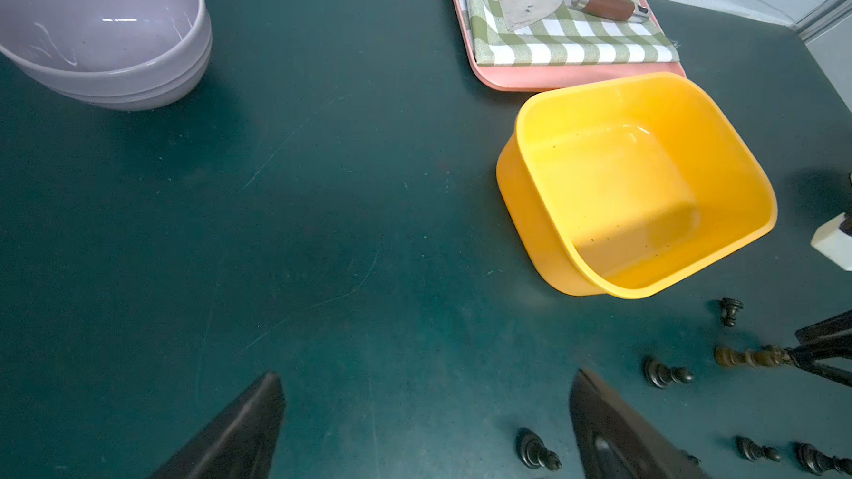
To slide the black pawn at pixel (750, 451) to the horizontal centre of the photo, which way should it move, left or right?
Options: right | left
left
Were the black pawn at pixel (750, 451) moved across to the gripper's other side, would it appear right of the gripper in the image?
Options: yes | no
no
